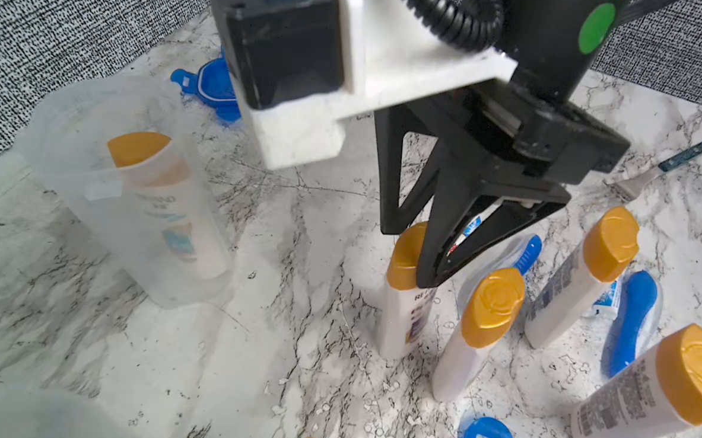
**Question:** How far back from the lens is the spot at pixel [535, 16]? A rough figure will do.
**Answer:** In this image, the depth of the spot at pixel [535, 16] is roughly 139 mm.

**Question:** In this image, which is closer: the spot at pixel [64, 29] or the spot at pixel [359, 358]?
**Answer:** Of the spot at pixel [64, 29] and the spot at pixel [359, 358], the camera is closer to the spot at pixel [359, 358].

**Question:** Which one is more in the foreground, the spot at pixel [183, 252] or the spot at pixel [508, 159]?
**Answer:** Of the spot at pixel [508, 159] and the spot at pixel [183, 252], the one nearer the lens is the spot at pixel [508, 159].

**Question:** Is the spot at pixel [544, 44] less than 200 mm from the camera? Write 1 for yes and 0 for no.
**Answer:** 1

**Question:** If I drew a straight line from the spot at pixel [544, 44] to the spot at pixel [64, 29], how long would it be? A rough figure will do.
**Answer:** The spot at pixel [64, 29] lies at a distance from the spot at pixel [544, 44] of about 487 mm.

